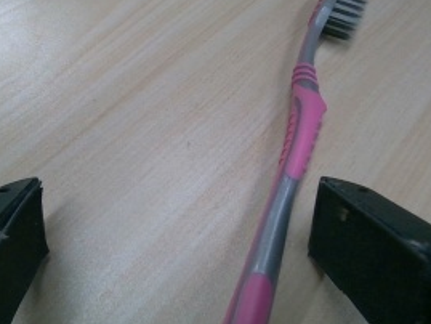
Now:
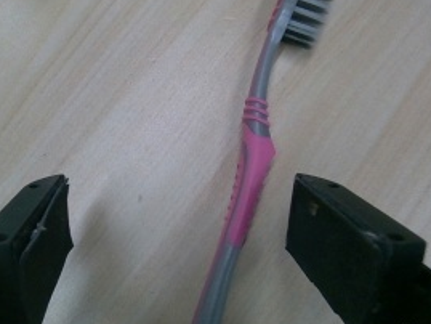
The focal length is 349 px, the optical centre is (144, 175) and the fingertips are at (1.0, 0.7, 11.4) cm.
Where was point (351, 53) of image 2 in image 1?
[386, 49]
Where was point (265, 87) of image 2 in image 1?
[312, 57]
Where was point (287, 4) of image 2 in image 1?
[328, 1]
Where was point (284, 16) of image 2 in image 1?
[326, 8]
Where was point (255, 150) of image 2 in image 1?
[308, 102]
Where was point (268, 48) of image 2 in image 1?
[313, 29]
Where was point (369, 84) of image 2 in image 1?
[406, 73]
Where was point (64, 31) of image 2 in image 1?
[124, 12]
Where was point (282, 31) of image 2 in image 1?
[326, 18]
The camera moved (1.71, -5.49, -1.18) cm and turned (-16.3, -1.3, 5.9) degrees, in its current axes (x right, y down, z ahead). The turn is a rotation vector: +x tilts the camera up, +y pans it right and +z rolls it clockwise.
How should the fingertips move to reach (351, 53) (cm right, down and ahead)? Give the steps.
In image 1: (386, 49)
Lens distortion: small
Corrected for the turn = (386, 49) rotated by (16.3, 1.3, -5.9) degrees = (420, -116)
Disparity in y = -116 - 53 = -169 px
Pixels from centre = -116 - 175 = -291 px
Depth = (focal length × move down - pixels from centre × move ahead) / disparity = (349 × (-5.49) - (-291) × (-1.18)) / (-169) = (-1916.01 - 343.38) / (-169) = -2259.39 / (-169) = 13.4 cm
Right of the camera = (x - centre x) × depth / focal length = (351 - 144) × 13.4 / 349 = 7.9 cm
Down from the camera = (y - centre y) × depth / focal length = (53 - 175) × 13.4 / 349 = -4.7 cm
From the fingertips = (right, down, depth) - fingertips = (7.9, -4.7, 13.4) - (1.0, 0.7, 11.4) = (6.9, -5.4, 2.0) cm
Would the fingertips close on that exact spot? no
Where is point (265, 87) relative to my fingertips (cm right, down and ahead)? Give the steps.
In image 1: (312, 57)
Lens distortion: small
Corrected for the turn = (312, 57) rotated by (16.3, 1.3, -5.9) degrees = (330, -93)
Disparity in y = -93 - 87 = -180 px
Pixels from centre = -93 - 175 = -268 px
Depth = (focal length × move down - pixels from centre × move ahead) / disparity = (349 × (-5.49) - (-268) × (-1.18)) / (-180) = (-1916.01 - 316.24) / (-180) = -2232.25 / (-180) = 12.4 cm
Right of the camera = (x - centre x) × depth / focal length = (265 - 144) × 12.4 / 349 = 4.3 cm
Down from the camera = (y - centre y) × depth / focal length = (87 - 175) × 12.4 / 349 = -3.1 cm
From the fingertips = (right, down, depth) - fingertips = (4.3, -3.1, 12.4) - (1.0, 0.7, 11.4) = (3.3, -3.8, 1.0) cm
Would the fingertips close on that exact spot? no
